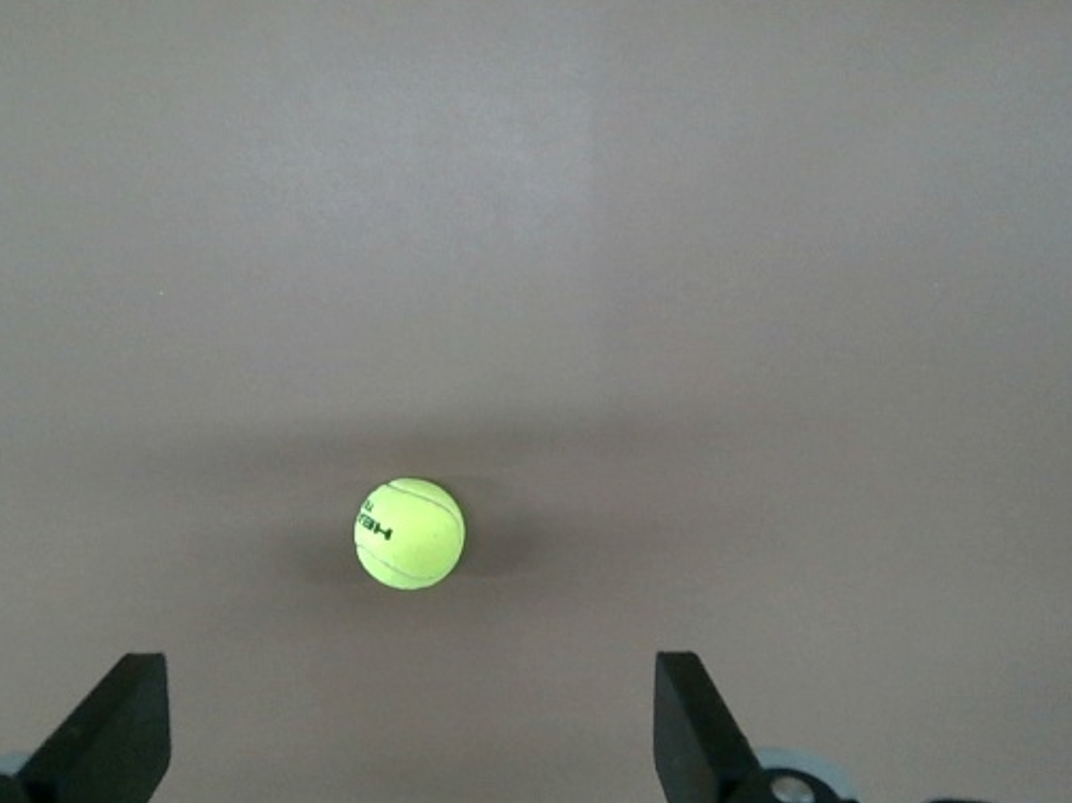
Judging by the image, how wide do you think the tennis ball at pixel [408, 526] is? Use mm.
63 mm
